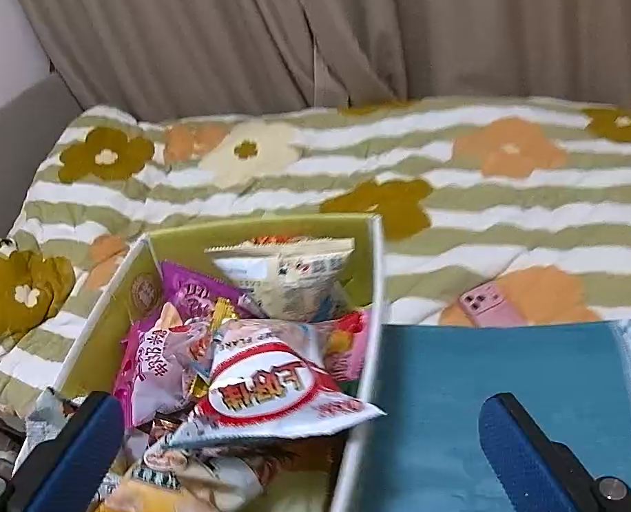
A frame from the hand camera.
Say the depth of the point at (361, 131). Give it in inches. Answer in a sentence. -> The point at (361, 131) has a depth from the camera of 43.9 inches.
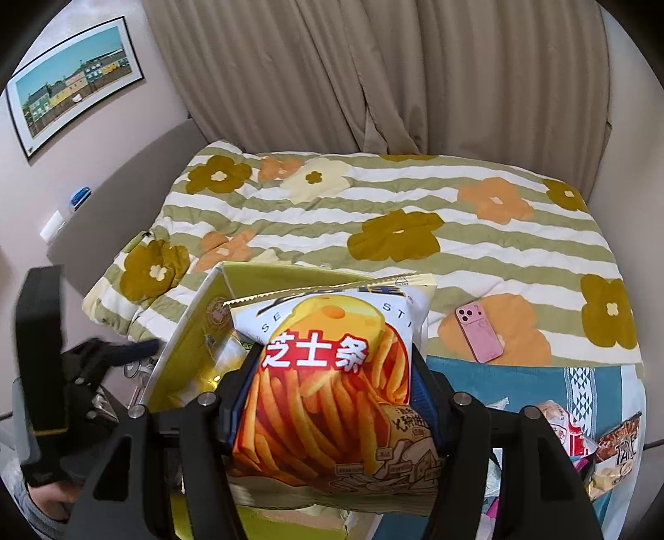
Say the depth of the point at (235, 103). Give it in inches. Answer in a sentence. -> The point at (235, 103) has a depth from the camera of 40.3 inches.
